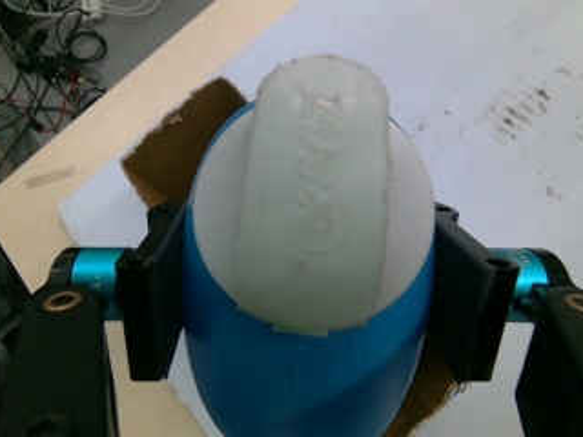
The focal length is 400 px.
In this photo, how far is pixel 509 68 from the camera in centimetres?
43.0

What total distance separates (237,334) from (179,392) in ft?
1.215

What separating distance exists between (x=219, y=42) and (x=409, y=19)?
224 mm

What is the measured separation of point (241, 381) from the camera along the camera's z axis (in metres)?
0.082

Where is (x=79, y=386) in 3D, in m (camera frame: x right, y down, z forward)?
(-0.029, 0.023, 0.051)

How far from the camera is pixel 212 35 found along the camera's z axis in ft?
1.607

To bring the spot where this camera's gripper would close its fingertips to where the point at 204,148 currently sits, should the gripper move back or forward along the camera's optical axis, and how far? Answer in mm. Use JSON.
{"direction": "forward", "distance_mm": 200}

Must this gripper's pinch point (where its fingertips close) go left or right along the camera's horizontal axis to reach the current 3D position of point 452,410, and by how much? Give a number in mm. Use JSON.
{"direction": "right", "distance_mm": 146}

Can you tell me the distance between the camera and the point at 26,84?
123.9cm

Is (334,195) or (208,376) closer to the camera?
(334,195)

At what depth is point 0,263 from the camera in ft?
3.560

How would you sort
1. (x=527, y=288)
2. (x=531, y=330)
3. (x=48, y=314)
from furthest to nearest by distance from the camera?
(x=531, y=330) > (x=527, y=288) > (x=48, y=314)

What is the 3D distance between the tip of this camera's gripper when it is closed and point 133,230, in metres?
0.367

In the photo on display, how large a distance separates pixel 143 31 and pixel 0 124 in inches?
21.95

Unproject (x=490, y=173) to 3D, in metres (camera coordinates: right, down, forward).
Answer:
(0.199, -0.045, 0.411)

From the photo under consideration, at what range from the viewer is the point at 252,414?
0.278ft

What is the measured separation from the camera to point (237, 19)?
1.613 ft

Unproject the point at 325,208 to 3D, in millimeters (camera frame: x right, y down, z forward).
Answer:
(5, -2, 66)

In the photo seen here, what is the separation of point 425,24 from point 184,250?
1.496 ft

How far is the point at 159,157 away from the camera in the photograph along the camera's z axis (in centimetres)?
29.2

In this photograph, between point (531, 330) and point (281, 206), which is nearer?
point (281, 206)

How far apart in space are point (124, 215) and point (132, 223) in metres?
0.013

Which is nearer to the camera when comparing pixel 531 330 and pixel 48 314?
pixel 48 314

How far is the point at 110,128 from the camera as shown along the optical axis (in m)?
0.473

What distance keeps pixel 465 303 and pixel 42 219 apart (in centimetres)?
50.2

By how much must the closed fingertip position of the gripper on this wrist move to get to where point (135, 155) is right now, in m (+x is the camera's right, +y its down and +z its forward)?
(-0.113, -0.053, 0.163)

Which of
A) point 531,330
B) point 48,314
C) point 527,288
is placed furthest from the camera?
point 531,330
